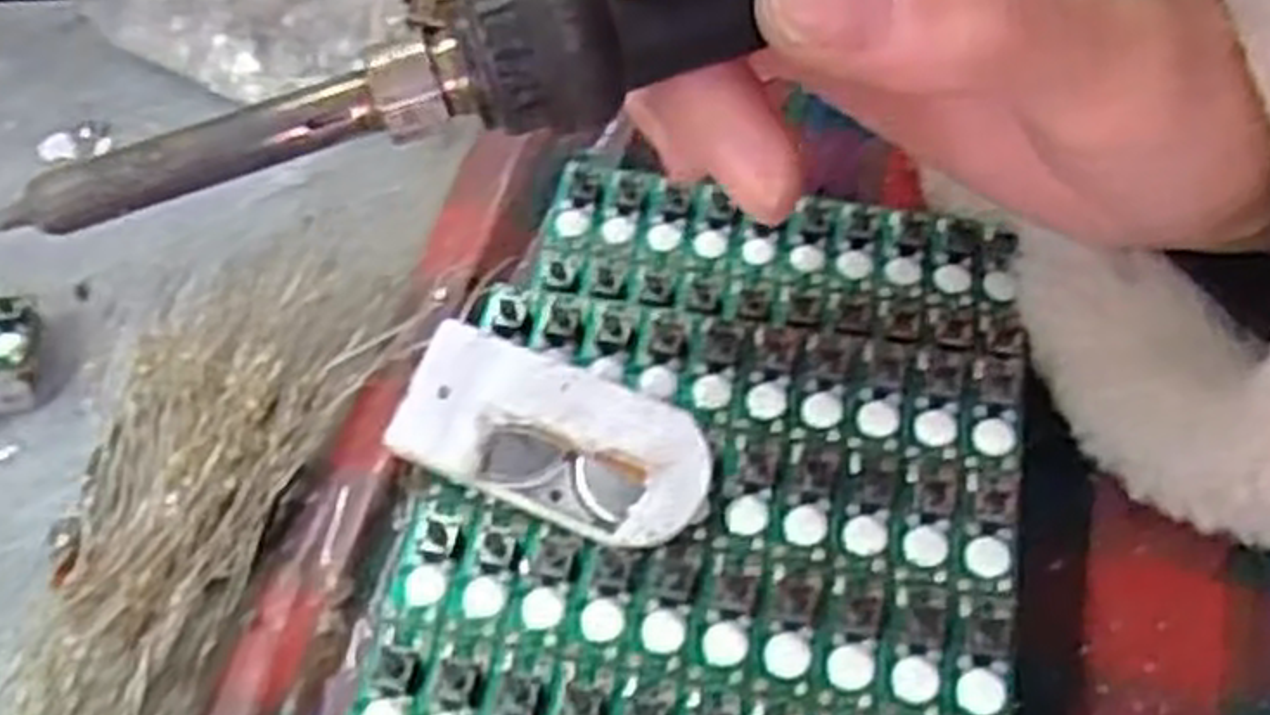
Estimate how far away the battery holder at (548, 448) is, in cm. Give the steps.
Opposite edges: (408, 382), (707, 506)
Real span ~ 5.2 cm
Span in the image = sqrt((707 - 408)**2 + (506 - 382)**2) = 324 px
Focal length ~ 1300 px
Distance = focal length * real span / span in the image = 1300 * 5.2 / 324 = 20.9 cm
